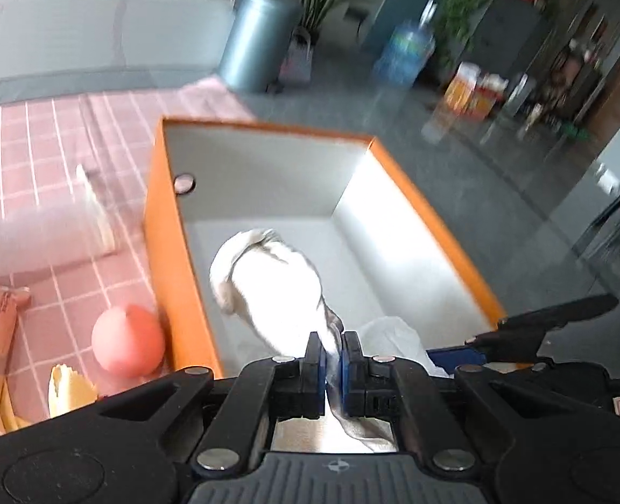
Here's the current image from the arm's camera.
[request] What's the straight distance from the surface at (x=428, y=1) over to the surface at (x=340, y=191)? Round it.
[reply] 8 ft
[request] Which is nearest the camera out of the surface at (x=127, y=188) and the surface at (x=136, y=137)?
[reply] The surface at (x=127, y=188)
[request] Give me the range from the camera to the surface at (x=159, y=14). Round it.
[reply] 4 ft
[request] quick check: the surface at (x=340, y=191) or the surface at (x=428, y=1) closer to cam?
[reply] The surface at (x=340, y=191)
[request] What's the range from the camera to the surface at (x=488, y=170)? Round it.
[reply] 6 ft
[request] Where along the depth axis is the surface at (x=605, y=70), counting from the camera? Round it.
[reply] 12 ft
[request] Measure the straight-line distance from the surface at (x=136, y=137) to the surface at (x=488, y=170). Round it.
[reply] 6 ft
